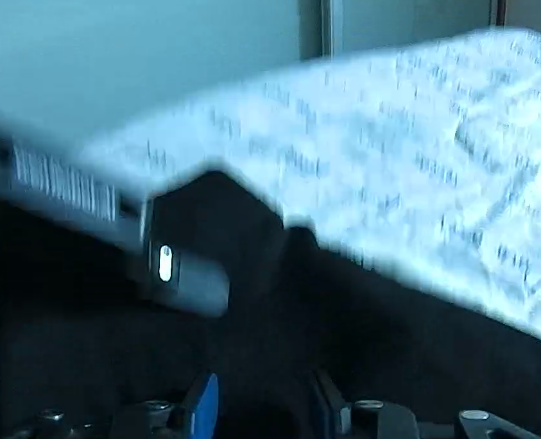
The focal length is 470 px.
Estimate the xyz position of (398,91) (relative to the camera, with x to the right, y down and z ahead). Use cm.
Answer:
(10.8, -11.1, 39.1)

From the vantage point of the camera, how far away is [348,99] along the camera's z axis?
37.6 cm

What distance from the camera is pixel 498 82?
0.407 metres

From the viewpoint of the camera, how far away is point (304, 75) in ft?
1.432

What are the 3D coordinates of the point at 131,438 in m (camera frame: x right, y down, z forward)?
(-0.024, 0.038, 0.075)

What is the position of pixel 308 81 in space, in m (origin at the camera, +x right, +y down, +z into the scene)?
(0.034, -0.125, 0.422)

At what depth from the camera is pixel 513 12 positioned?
1109mm

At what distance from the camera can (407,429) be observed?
0.081 metres

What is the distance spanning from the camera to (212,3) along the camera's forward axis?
0.813m

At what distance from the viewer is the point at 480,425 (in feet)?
0.255

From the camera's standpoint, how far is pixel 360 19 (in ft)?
3.408

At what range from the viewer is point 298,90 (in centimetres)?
40.3
